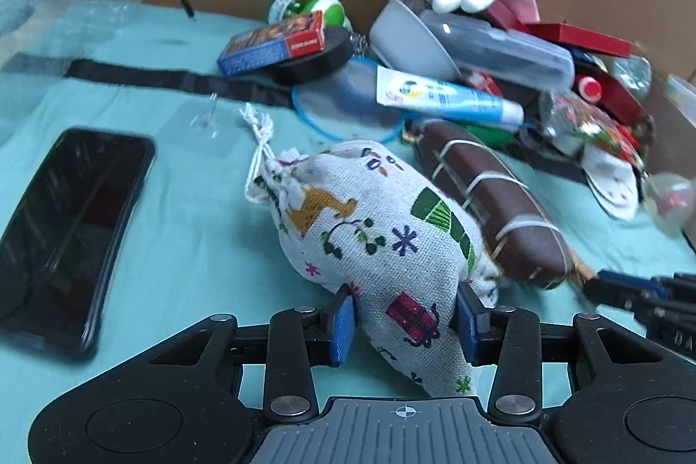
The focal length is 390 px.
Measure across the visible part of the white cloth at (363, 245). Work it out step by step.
Real size ~ 6.0 cm
Edges: (323, 286), (428, 181)
Size in the image = sqrt((428 - 323)**2 + (286 - 181)**2) = 148 px
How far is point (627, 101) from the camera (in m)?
0.39
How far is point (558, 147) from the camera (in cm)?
42.1
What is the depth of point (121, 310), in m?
0.14
